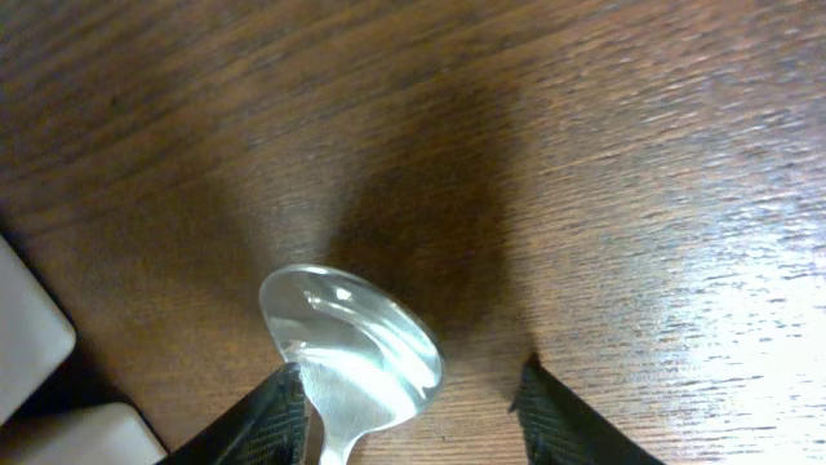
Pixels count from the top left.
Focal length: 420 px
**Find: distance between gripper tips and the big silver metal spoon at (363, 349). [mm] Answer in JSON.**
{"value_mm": 13}

